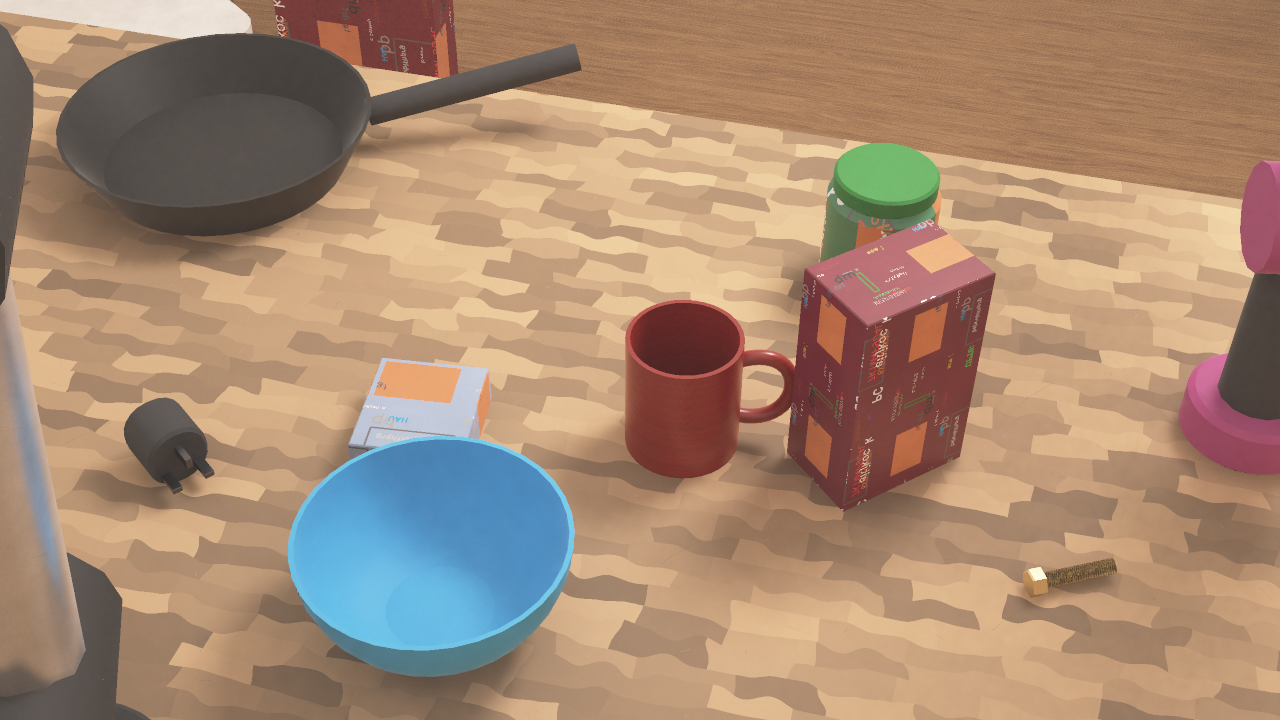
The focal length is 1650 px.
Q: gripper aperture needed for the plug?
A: about 0.041 meters
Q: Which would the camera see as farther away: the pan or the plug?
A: the pan
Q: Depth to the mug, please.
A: about 1.017 meters
